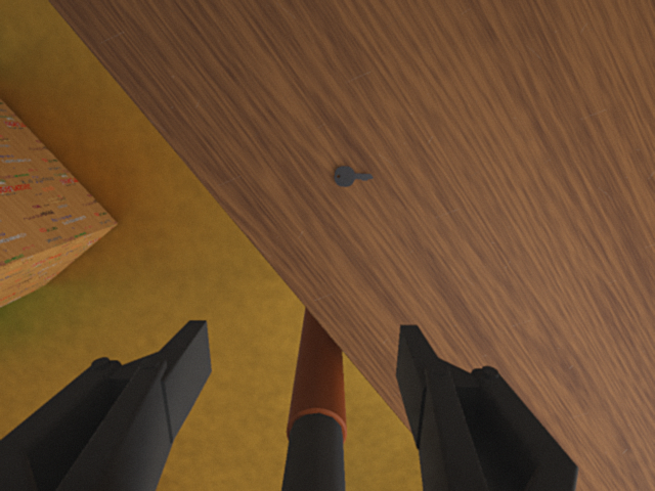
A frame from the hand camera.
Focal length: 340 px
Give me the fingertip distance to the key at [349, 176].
12 inches from the fingertips.
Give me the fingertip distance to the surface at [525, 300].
17 inches from the fingertips.
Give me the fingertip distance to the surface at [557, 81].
17 inches from the fingertips.
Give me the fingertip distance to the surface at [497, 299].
16 inches from the fingertips.
